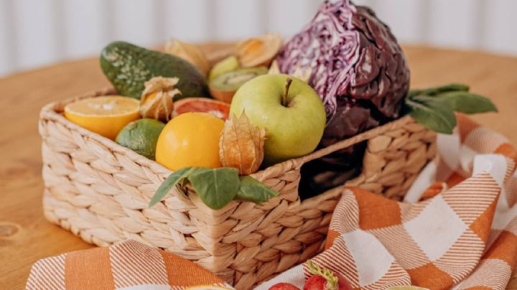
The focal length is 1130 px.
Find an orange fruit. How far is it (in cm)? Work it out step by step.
Position in the image: (103, 113)
Edges: (64, 115), (138, 113)
Size in pixels = sqrt((138 - 64)^2 + (115 - 113)^2) = 74 px
Actual size ≈ 6.5 cm
Distance from the camera = focal length * actual size / size in pixels = 1130 * 6.5 / 74 = 99.3 cm
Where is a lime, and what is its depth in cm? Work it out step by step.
Position in the image: (141, 136)
Edges: (115, 141), (164, 125)
Size in pixels = sqrt((164 - 115)^2 + (141 - 125)^2) = 52 px
Actual size ≈ 4.3 cm
Distance from the camera = focal length * actual size / size in pixels = 1130 * 4.3 / 52 = 93.4 cm
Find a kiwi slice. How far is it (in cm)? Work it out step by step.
Position in the image: (233, 82)
Edges: (211, 93), (265, 67)
Size in pixels = sqrt((265 - 211)^2 + (93 - 67)^2) = 60 px
Actual size ≈ 5.8 cm
Distance from the camera = focal length * actual size / size in pixels = 1130 * 5.8 / 60 = 109.2 cm
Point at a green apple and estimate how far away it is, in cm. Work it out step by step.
Position in the image: (282, 115)
Edges: (248, 81), (315, 147)
Size in pixels = sqrt((315 - 248)^2 + (147 - 81)^2) = 94 px
Actual size ≈ 7.8 cm
Distance from the camera = focal length * actual size / size in pixels = 1130 * 7.8 / 94 = 93.8 cm
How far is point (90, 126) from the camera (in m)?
0.988
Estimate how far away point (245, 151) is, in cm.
88.6
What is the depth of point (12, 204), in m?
1.048
